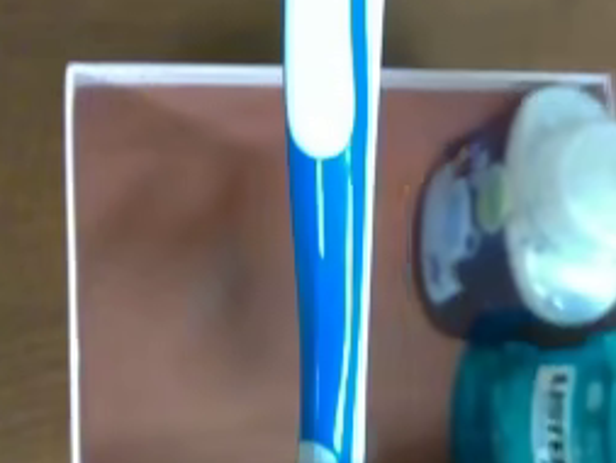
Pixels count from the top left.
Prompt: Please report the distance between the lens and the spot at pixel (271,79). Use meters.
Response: 0.261 meters

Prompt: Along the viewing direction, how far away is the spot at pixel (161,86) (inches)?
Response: 10.0 inches

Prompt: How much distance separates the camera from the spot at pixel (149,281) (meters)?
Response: 0.328 meters

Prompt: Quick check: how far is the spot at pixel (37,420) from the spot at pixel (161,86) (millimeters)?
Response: 144 millimeters

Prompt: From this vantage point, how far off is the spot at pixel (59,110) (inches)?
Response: 13.1 inches

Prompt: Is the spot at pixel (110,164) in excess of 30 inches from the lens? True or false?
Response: false

